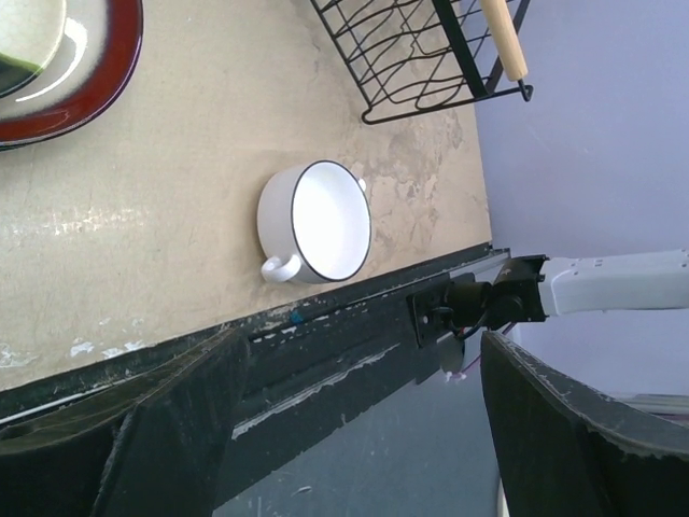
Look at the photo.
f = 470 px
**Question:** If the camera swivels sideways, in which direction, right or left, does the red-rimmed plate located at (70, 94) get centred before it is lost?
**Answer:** Left

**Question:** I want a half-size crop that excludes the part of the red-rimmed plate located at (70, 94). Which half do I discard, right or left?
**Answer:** Left

